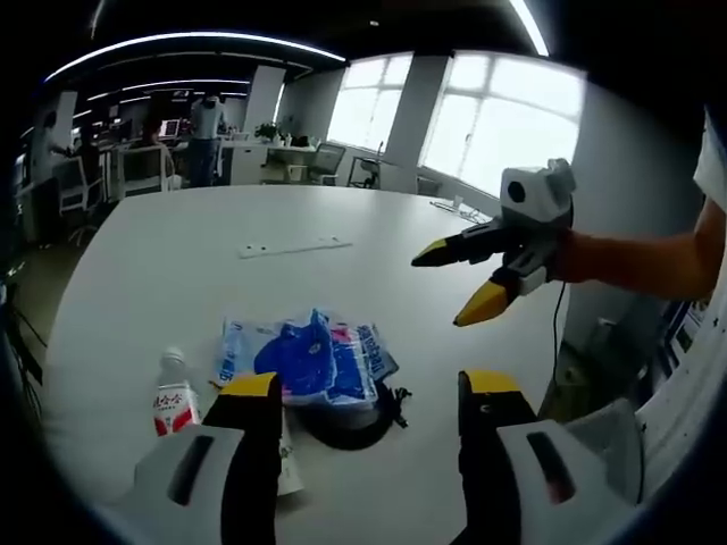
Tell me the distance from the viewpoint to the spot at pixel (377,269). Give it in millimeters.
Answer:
557 mm
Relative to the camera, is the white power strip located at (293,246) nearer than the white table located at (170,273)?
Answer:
no
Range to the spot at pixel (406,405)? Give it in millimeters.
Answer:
270 mm
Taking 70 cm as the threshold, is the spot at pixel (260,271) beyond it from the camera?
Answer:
no
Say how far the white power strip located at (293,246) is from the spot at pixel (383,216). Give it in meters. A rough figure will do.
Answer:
0.50 m
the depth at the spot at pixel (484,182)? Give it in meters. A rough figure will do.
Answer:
2.33 m
